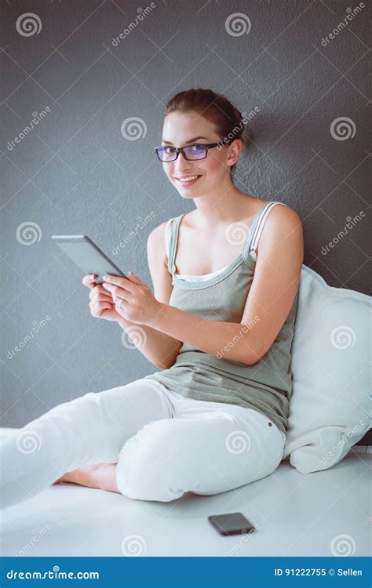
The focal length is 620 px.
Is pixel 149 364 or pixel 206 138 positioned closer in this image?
pixel 206 138

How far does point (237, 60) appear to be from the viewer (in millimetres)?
1996

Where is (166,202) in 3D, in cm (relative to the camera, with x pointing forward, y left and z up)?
(214, 7, 32)

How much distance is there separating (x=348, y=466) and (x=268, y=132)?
1.05 metres

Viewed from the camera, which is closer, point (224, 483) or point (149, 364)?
point (224, 483)

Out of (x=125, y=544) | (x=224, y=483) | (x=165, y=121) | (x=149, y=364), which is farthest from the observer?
(x=149, y=364)

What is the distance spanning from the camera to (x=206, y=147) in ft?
5.72

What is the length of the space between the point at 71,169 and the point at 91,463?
1.10 metres

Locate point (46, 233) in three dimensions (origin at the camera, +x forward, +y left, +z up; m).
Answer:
(2.26, 0.51, 0.22)

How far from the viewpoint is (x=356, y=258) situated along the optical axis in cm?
193

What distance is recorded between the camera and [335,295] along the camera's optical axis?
1.82 m

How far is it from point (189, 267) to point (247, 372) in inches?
14.8

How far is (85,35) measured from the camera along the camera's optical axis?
2.15 metres

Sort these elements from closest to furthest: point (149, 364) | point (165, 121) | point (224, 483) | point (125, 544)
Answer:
1. point (125, 544)
2. point (224, 483)
3. point (165, 121)
4. point (149, 364)

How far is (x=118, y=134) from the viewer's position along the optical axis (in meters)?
2.16

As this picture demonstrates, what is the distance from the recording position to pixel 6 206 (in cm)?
228

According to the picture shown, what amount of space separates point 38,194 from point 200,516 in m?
1.35

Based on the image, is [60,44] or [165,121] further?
[60,44]

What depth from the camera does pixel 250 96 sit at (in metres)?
2.00

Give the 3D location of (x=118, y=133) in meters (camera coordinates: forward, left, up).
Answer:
(2.16, 0.24, 0.56)

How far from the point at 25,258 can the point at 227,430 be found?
114cm

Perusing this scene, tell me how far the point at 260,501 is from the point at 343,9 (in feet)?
4.78

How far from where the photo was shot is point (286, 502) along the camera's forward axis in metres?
1.46
